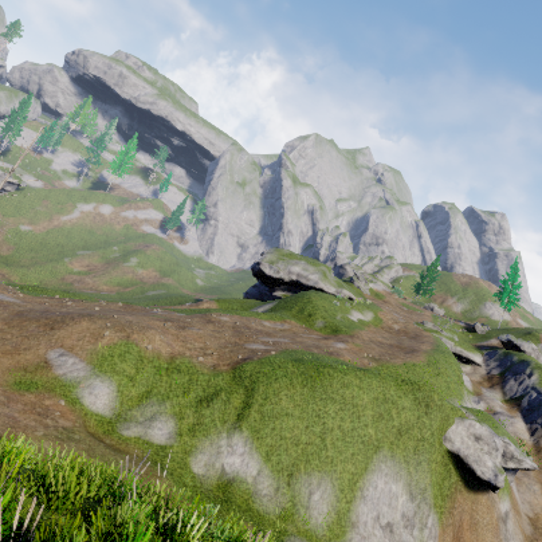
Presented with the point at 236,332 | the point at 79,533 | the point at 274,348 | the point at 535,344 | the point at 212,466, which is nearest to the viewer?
the point at 79,533

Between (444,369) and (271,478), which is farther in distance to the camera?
(444,369)

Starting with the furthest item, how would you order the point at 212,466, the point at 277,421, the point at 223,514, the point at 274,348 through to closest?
1. the point at 274,348
2. the point at 277,421
3. the point at 212,466
4. the point at 223,514

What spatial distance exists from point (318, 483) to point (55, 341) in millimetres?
13621

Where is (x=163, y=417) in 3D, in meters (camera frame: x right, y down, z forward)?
(-4.61, 6.29, 20.45)

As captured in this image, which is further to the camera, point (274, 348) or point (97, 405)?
point (274, 348)

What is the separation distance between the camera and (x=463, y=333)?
57.6m

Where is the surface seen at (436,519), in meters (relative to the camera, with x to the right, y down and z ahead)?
(7.98, 11.59, 21.21)

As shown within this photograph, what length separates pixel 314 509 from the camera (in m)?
19.4

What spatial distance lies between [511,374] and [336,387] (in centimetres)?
2791

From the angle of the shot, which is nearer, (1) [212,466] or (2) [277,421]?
(1) [212,466]

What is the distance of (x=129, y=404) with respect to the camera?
2059cm

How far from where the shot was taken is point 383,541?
64.4ft

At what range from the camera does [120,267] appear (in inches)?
3216

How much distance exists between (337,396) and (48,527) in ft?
53.1

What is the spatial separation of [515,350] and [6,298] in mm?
48565

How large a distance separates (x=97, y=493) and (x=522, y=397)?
38.5 metres

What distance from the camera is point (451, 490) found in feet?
71.4

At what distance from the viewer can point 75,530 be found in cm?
728

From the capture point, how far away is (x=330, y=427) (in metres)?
21.4

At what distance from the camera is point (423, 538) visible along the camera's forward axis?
20.6 metres

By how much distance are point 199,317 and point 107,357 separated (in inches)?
399

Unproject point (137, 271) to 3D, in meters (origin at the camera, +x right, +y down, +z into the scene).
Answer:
(-24.22, -0.53, 83.04)
